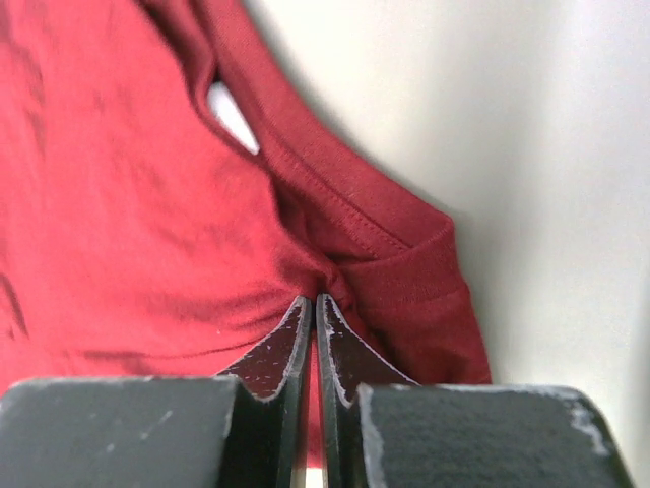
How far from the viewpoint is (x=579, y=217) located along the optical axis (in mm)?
109

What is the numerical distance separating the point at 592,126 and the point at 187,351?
17.4 centimetres

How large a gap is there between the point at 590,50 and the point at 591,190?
3.5 cm

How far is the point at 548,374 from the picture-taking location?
0.407 feet

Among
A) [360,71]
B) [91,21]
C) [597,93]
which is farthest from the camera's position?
[91,21]

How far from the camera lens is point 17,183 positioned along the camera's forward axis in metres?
0.206

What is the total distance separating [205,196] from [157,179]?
0.084 ft

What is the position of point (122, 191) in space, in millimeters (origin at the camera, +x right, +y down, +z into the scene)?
(-90, -25, 176)

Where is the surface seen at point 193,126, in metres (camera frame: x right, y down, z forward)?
(-0.051, -0.046, 0.153)

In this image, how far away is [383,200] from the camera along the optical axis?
0.132 m

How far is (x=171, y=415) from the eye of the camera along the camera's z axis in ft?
0.106

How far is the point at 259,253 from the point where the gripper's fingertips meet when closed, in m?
0.028

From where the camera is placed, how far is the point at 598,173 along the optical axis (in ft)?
0.343

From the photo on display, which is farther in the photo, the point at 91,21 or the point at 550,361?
the point at 91,21

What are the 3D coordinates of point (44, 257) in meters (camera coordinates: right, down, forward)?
(-0.152, 0.006, 0.213)

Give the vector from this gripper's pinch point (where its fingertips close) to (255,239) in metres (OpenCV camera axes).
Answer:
(-0.023, -0.023, 0.002)

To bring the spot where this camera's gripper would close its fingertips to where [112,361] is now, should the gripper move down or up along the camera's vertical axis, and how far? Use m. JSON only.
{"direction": "down", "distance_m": 0.040}

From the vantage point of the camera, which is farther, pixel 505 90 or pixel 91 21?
pixel 91 21

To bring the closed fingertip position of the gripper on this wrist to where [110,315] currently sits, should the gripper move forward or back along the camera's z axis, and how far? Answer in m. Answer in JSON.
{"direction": "forward", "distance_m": 0.050}

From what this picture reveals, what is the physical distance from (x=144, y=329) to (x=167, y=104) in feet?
0.343

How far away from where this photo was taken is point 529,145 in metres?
0.110

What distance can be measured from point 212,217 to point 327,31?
8.0 cm

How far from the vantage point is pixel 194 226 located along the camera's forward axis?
0.538 ft

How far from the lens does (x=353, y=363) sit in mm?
84

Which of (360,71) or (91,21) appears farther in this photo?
(91,21)

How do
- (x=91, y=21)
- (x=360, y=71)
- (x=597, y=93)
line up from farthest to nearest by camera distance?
(x=91, y=21), (x=360, y=71), (x=597, y=93)

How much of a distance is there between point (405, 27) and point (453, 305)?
0.086 metres
